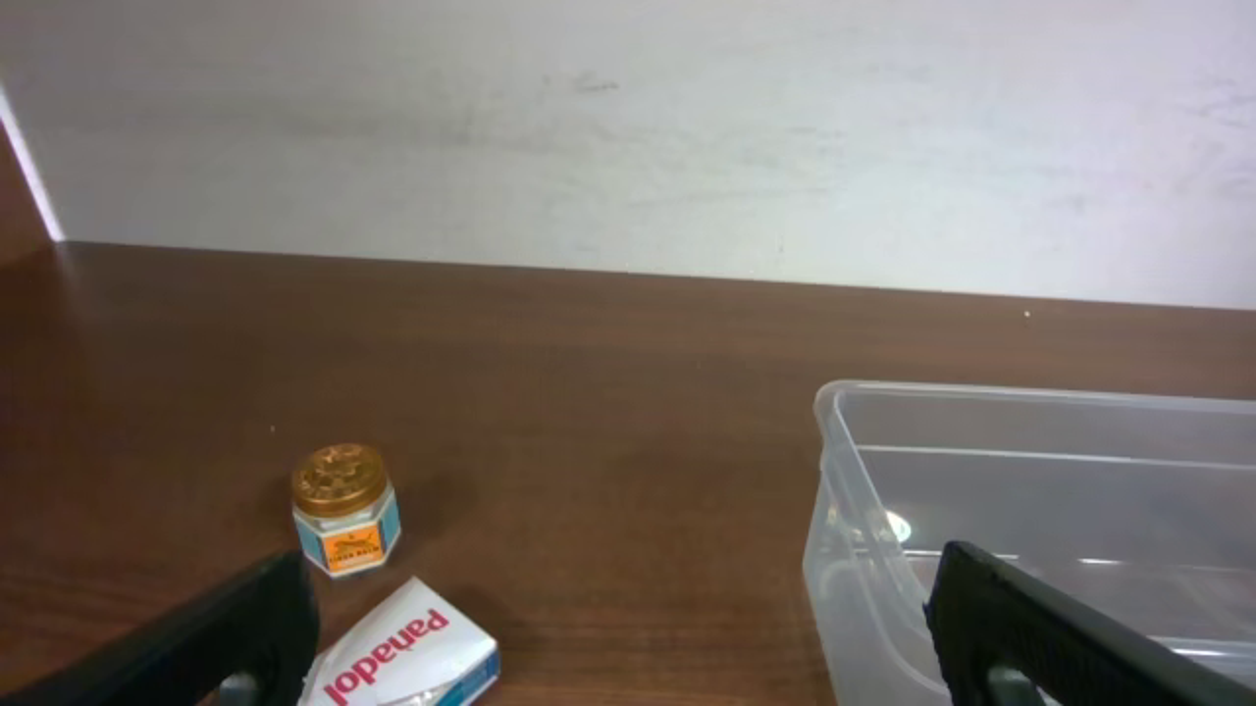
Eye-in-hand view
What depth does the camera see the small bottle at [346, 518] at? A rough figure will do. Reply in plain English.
It's 27 cm away.

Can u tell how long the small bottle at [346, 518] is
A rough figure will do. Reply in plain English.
Roughly 6 cm at its longest.

